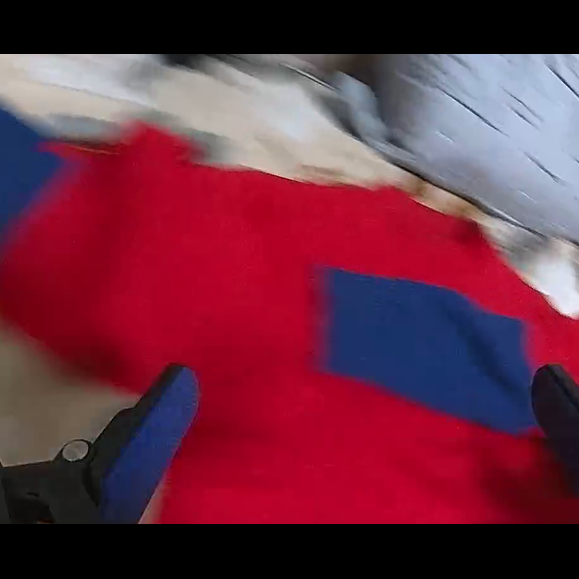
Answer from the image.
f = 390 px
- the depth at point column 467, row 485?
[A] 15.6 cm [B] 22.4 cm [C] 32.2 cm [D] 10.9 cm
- B
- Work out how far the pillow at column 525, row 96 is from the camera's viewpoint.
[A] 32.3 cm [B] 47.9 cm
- A
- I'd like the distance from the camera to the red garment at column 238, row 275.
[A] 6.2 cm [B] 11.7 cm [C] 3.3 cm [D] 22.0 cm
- D
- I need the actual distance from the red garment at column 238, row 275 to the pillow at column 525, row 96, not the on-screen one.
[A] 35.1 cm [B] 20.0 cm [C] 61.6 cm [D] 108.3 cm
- A
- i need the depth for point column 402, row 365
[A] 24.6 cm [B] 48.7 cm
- A
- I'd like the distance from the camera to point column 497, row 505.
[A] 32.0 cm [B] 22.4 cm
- B
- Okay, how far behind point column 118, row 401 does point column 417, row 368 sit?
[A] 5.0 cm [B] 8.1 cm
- B
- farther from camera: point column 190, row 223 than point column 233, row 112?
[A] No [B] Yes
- A
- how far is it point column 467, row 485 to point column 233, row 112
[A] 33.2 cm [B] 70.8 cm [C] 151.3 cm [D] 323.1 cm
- A
